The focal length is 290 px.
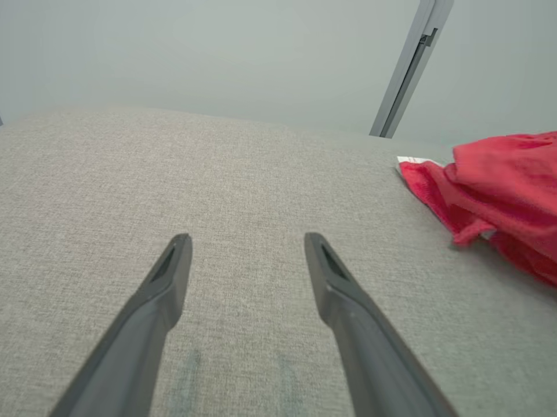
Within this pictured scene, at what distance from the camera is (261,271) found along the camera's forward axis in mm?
190

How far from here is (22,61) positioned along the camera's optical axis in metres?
0.52

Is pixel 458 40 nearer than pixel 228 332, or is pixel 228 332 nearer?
pixel 228 332

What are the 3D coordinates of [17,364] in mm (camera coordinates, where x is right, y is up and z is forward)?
(-128, -77, 126)

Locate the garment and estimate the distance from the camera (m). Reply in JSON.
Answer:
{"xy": [540, 202], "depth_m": 0.193}

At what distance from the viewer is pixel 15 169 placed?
0.24m

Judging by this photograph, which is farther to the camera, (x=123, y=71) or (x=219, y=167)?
(x=123, y=71)

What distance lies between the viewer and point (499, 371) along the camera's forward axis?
169mm

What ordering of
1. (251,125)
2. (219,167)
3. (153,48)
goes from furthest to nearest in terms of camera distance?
(153,48)
(251,125)
(219,167)

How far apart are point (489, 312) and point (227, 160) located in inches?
9.58

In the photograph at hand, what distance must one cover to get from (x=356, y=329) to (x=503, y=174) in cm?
20.9

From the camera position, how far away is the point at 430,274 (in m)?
0.21

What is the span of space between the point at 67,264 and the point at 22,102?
0.67m

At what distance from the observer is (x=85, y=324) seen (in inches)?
5.75

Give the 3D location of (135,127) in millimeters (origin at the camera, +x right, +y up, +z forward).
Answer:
(-173, 98, 330)

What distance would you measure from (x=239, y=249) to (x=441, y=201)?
0.19m

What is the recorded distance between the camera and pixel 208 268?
18.5cm

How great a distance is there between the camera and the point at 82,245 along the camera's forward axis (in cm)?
18.2
